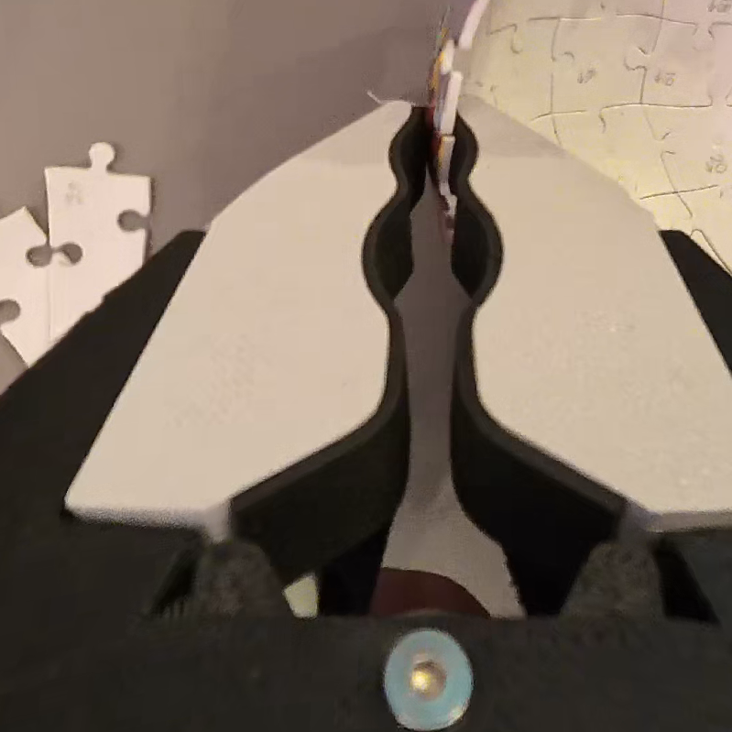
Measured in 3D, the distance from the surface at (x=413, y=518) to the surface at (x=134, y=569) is 6.7 in.
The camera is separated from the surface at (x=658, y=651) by 2.2 in.
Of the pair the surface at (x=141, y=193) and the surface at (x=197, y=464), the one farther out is the surface at (x=141, y=193).
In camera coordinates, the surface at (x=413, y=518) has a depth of 9.1 in.
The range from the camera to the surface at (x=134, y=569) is 2.6 in.
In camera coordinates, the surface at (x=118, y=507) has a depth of 2.8 in.
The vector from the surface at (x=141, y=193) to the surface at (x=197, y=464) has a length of 5.0 in.
